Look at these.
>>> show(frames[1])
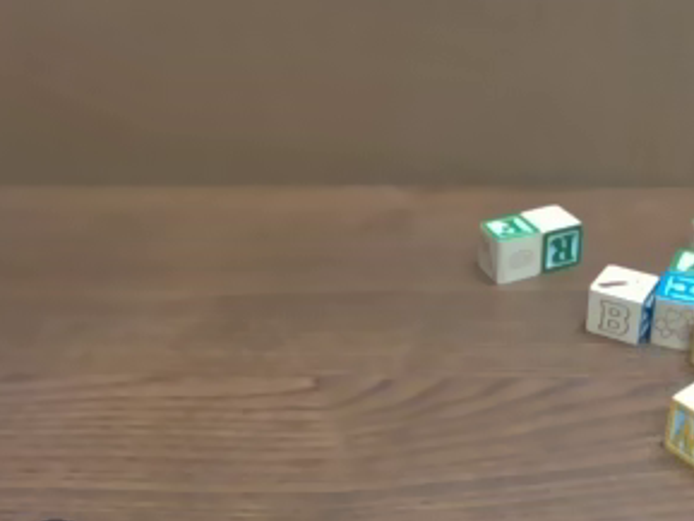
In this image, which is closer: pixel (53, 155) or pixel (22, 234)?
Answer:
pixel (22, 234)
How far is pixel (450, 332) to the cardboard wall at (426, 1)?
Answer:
0.269 m
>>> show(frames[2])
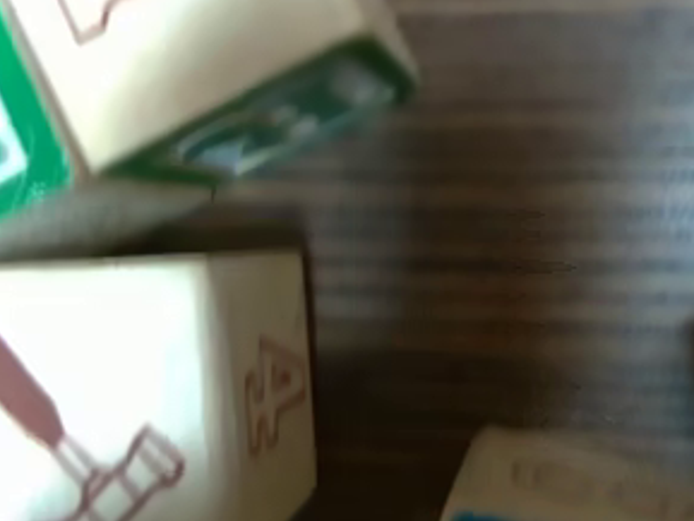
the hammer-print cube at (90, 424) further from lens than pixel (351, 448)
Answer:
no
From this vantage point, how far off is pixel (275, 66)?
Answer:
0.073 m
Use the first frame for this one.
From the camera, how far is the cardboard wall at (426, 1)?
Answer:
0.575 m
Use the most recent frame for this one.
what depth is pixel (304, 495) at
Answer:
0.097 m
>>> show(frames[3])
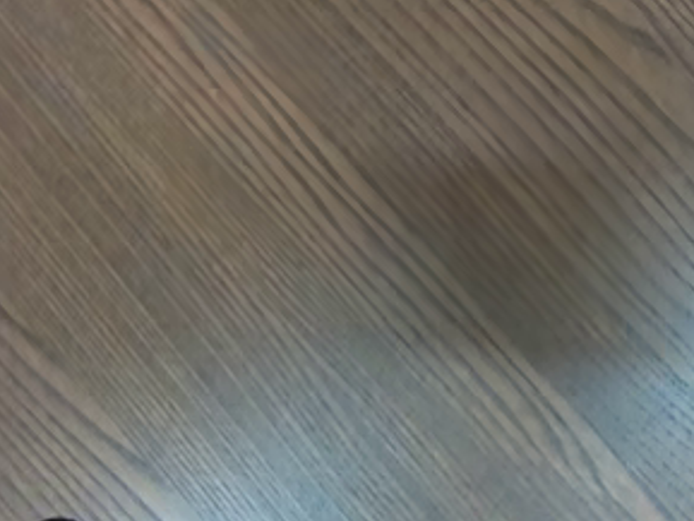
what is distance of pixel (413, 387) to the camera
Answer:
0.329 m
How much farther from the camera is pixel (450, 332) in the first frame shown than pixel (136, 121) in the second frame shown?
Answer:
0.358 m
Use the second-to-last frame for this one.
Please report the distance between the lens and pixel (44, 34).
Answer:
0.078 m
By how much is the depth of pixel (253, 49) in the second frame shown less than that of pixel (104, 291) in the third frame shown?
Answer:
0.298 m
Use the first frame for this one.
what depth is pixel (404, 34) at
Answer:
0.591 m
